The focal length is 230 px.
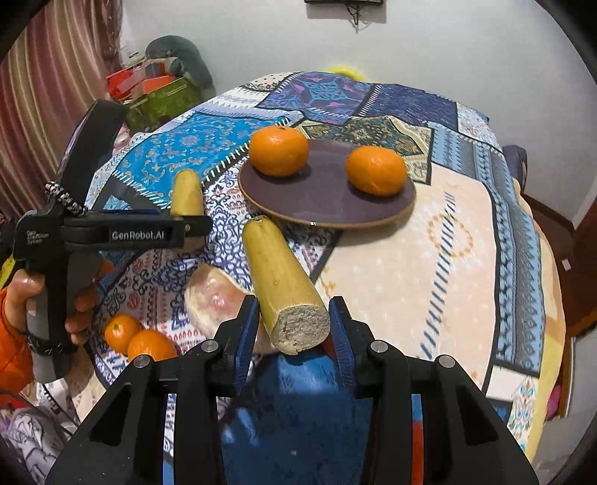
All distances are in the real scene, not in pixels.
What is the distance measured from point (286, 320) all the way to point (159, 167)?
1.055 feet

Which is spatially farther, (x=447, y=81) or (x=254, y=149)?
(x=447, y=81)

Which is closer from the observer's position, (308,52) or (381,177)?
(381,177)

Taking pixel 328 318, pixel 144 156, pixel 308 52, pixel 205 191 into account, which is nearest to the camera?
pixel 328 318

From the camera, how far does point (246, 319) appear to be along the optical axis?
9.3 cm

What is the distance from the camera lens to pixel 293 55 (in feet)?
3.231

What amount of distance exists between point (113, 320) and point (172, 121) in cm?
48.4

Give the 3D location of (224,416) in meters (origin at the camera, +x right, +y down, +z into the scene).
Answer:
(-0.043, 0.110, 0.116)

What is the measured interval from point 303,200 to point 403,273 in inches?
4.71

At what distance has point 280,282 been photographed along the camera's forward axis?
0.117 meters

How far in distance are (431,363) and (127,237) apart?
165 mm

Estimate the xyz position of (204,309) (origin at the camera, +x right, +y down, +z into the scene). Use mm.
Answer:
(-60, 43, 147)

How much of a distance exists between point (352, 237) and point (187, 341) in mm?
161

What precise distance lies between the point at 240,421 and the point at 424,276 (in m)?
0.181

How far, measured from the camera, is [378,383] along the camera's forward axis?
0.062 meters

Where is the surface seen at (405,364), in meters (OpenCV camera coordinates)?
(0.038, 0.039, 0.063)

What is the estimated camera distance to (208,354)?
0.070 meters

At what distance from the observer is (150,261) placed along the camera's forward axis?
0.662 ft

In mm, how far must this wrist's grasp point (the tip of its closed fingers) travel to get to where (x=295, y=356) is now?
40

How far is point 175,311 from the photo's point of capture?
17.0 cm

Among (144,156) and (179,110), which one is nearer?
(144,156)

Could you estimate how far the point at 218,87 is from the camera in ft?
4.170

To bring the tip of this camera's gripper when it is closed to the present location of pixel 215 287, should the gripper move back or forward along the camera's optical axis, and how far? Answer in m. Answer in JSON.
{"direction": "forward", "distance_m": 0.031}

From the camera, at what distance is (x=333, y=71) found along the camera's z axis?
1.003m

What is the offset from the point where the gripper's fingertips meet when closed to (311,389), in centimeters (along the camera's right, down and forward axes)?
(1.2, 5.6, 0.0)

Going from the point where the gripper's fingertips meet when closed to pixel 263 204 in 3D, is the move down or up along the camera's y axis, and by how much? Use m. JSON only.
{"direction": "up", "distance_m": 0.074}

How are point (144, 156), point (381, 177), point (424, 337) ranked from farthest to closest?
point (144, 156) → point (381, 177) → point (424, 337)
